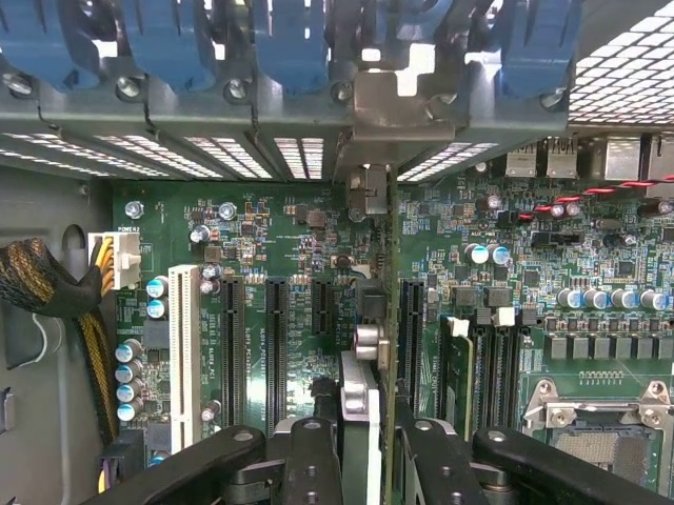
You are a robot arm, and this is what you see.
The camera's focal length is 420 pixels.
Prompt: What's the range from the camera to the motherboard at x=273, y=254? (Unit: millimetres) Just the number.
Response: 189

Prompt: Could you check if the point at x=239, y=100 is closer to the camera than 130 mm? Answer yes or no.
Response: Yes.

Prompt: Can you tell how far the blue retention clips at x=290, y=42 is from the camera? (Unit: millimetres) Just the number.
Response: 66

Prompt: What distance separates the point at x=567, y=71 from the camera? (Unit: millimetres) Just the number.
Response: 77

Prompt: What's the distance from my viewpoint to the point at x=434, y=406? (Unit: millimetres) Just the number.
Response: 196

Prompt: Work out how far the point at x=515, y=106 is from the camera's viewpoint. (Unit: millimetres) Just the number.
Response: 80

